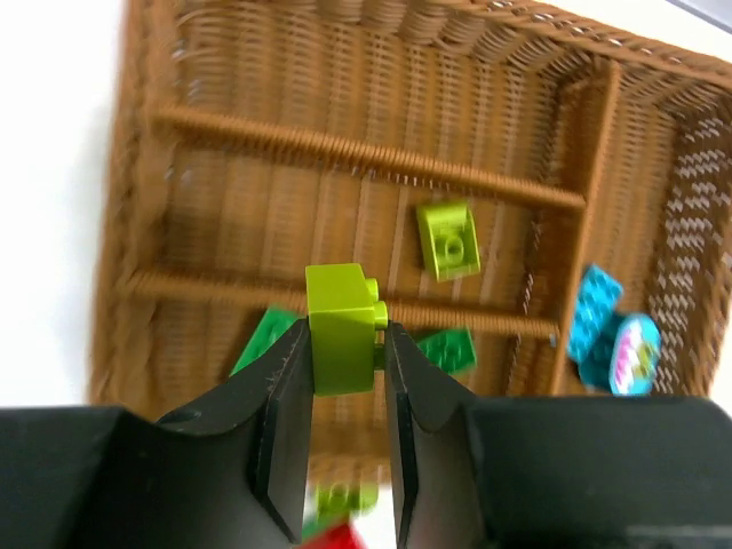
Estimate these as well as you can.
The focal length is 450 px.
What's the minimum gripper opening that fits around the yellow-green brick? I need it in cm. Round it.
2 cm.

From end to end, how long is the yellow-green brick? I need it in cm. Round it.
4 cm.

Estimate depth: the yellow-green brick. I need it in cm. Round it.
13 cm.

